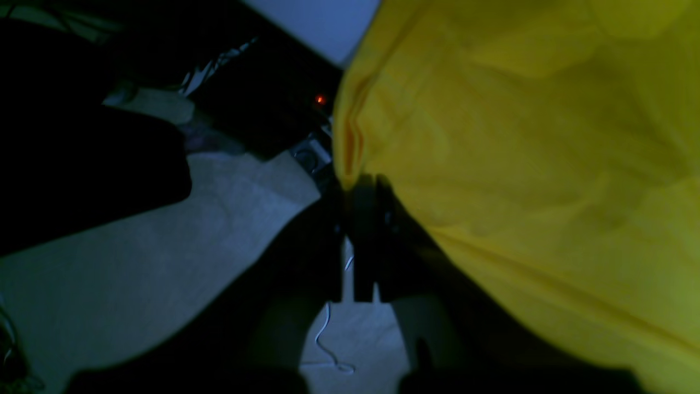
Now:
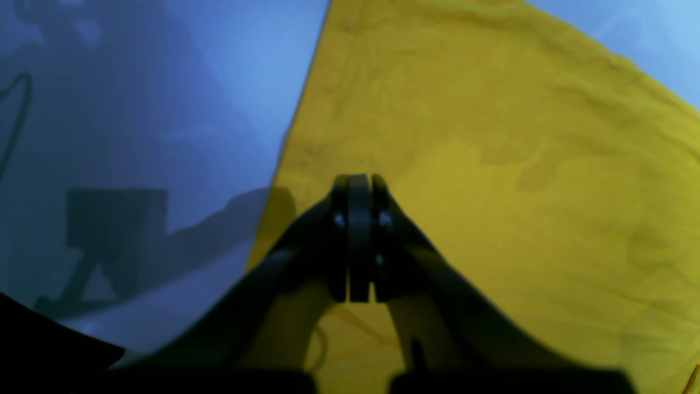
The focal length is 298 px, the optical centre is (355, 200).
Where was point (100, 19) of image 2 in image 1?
out of view
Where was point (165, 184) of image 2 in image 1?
out of view
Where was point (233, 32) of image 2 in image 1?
out of view
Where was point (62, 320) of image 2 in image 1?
out of view
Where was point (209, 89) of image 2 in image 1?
out of view
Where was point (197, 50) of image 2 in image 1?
out of view
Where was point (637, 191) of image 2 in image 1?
out of view
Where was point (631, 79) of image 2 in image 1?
out of view
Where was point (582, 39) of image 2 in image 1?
out of view
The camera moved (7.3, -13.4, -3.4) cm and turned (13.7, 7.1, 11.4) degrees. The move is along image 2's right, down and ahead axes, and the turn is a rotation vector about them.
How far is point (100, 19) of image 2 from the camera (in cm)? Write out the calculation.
Match in image 1: out of view, so can't triangulate
Depth by eye ≈ 17.0 cm
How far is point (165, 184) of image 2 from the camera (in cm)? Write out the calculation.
Match in image 1: out of view, so can't triangulate
Depth by eye ≈ 18.1 cm
